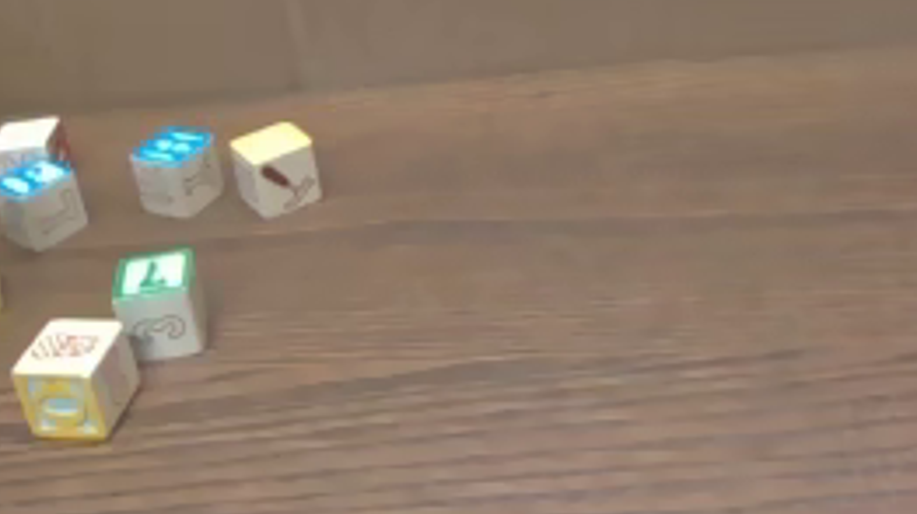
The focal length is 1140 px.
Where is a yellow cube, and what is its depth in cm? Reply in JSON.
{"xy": [78, 375], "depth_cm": 38.9}
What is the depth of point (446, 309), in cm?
44.1
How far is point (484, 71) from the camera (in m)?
0.639
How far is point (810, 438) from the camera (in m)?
0.351
